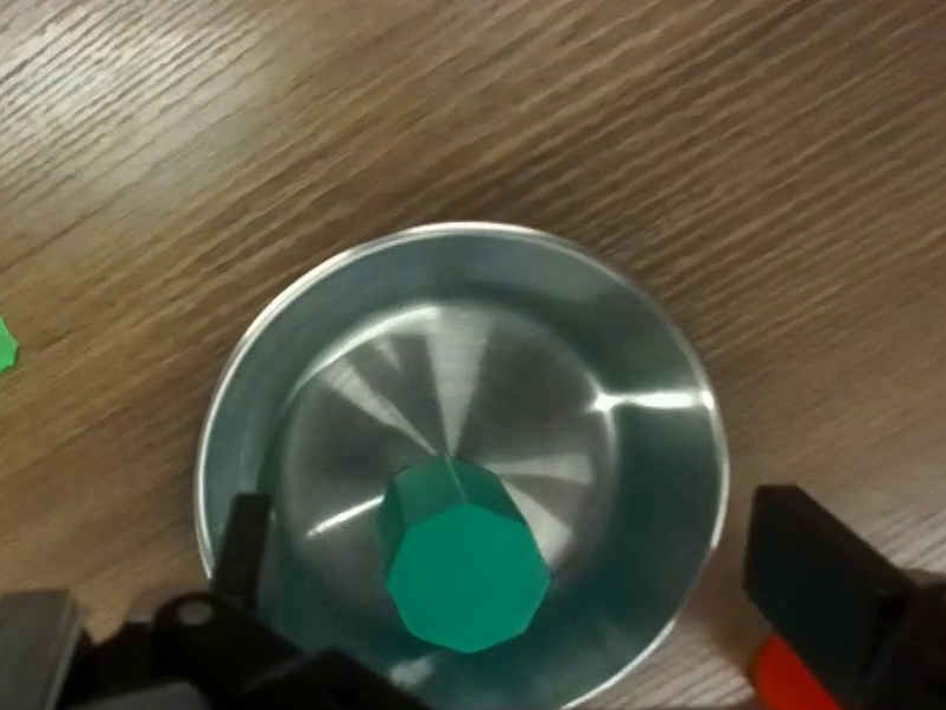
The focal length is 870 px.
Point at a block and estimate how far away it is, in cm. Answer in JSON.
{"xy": [468, 579], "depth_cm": 19.5}
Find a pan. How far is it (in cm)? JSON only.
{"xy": [430, 356], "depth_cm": 23.2}
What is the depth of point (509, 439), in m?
0.238
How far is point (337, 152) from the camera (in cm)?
22.2
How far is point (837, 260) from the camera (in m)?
0.233
